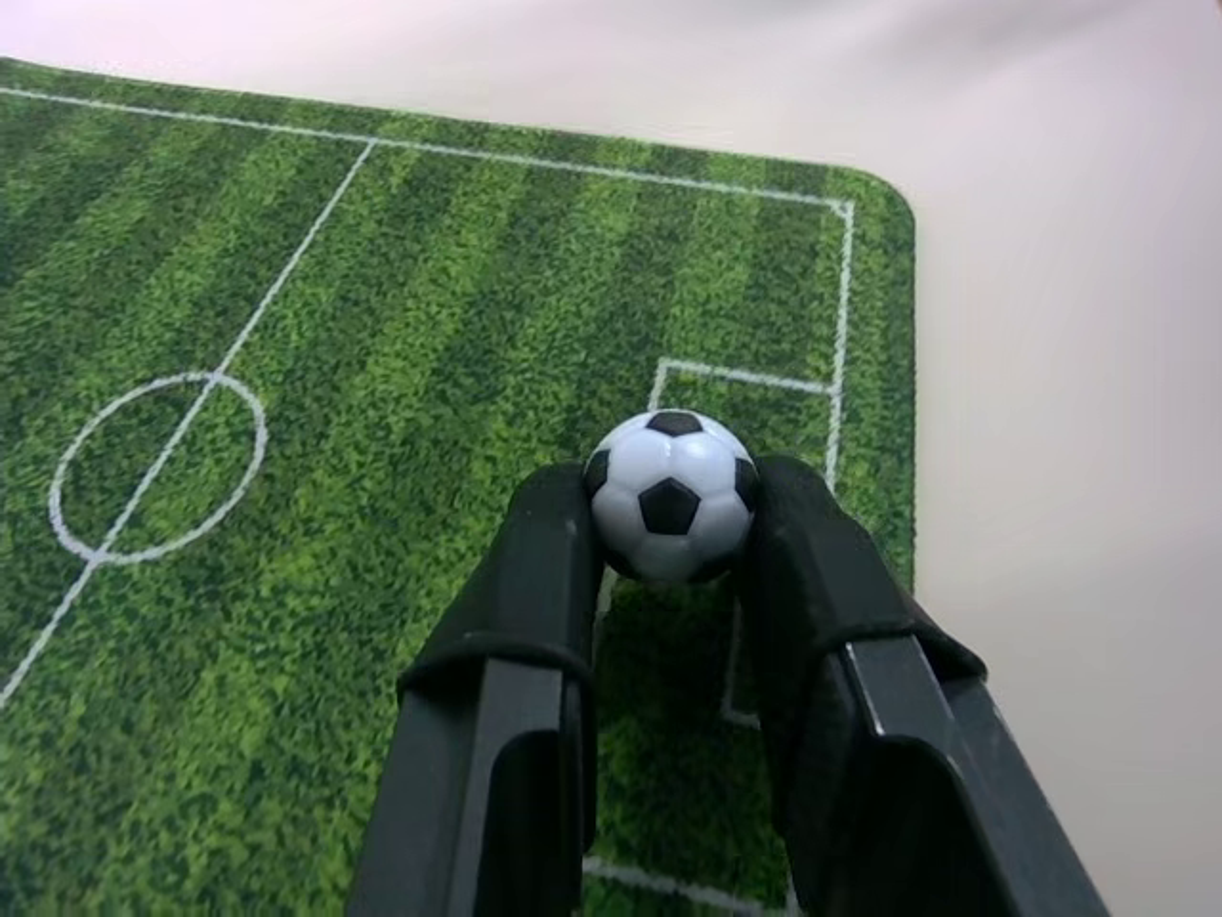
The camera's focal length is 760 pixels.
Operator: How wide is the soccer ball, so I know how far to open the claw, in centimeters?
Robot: Just about 1.9 centimeters.
